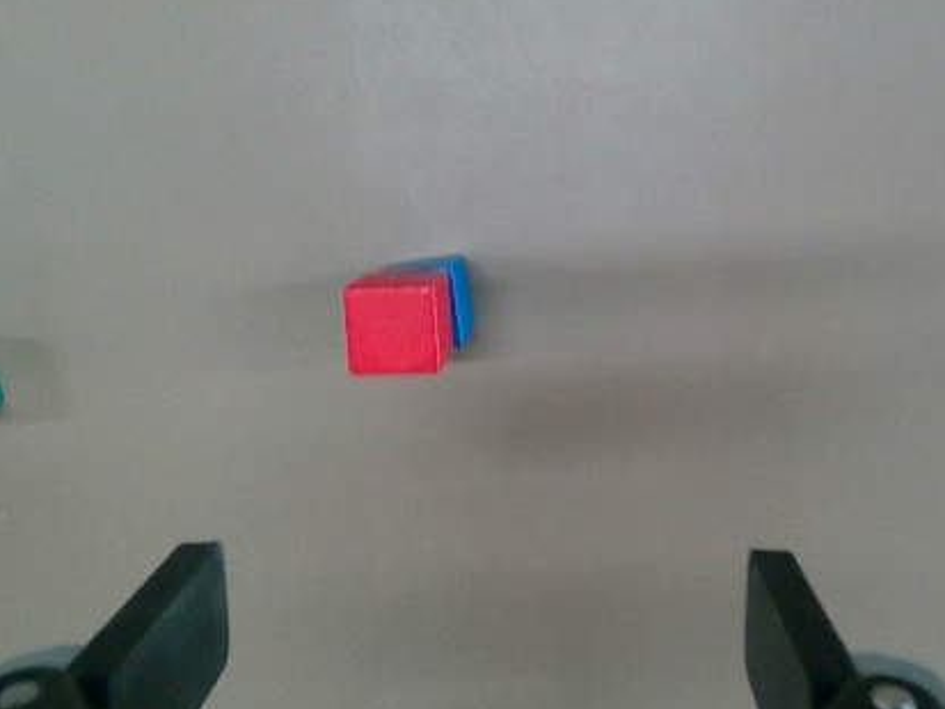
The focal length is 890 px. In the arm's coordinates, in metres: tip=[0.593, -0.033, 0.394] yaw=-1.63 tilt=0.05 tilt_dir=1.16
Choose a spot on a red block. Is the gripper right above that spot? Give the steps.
Red block: at (396, 323)
Where the gripper would land: (558, 278)
Error right in the image ~ -0.082 m
Error up in the image ~ -0.010 m
Image right, in the arm's axes = (cos(yaw), sin(yaw)) = (cos(-1.63), sin(-1.63)) = (-0.059, -0.998)
Image up, in the arm's axes = (-sin(yaw), cos(yaw)) = (0.998, -0.059)
Move = error right * image right + error up * image up = -0.082 * (-0.059, -0.998) + (-0.010) * (0.998, -0.059) = (-0.005, 0.082) m
Goal = tip + move = (0.593, -0.033) + (-0.005, 0.082) = (0.588, 0.049) m
Length of the move = sqrt((-0.005)**2 + 0.082**2) = 0.082 m
Lined up (within 0.02 m)? 0.082 >= 0.02, so no
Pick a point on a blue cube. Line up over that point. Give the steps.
Blue cube: at (461, 300)
Where the gripper would land: (558, 278)
Error right in the image ~ -0.057 m
Error up in the image ~ -0.008 m
Image right, in the arm's axes = (cos(yaw), sin(yaw)) = (cos(-1.63), sin(-1.63)) = (-0.059, -0.998)
Image up, in the arm's axes = (-sin(yaw), cos(yaw)) = (0.998, -0.059)
Move = error right * image right + error up * image up = -0.057 * (-0.059, -0.998) + (-0.008) * (0.998, -0.059) = (-0.005, 0.057) m
Goal = tip + move = (0.593, -0.033) + (-0.005, 0.057) = (0.588, 0.024) m
Length of the move = sqrt((-0.005)**2 + 0.057**2) = 0.057 m
Lined up already (within 0.02 m)? 0.057 >= 0.02, so no
